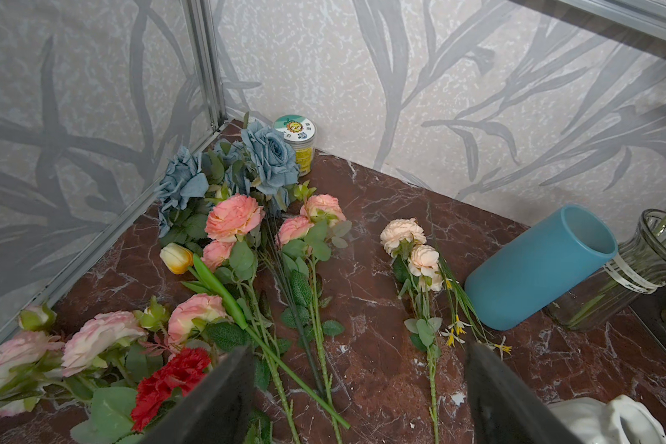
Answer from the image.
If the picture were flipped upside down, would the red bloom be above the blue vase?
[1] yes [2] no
1
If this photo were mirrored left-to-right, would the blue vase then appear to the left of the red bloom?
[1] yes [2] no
1
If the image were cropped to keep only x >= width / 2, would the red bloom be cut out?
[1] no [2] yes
2
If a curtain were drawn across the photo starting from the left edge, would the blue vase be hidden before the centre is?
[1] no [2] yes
1
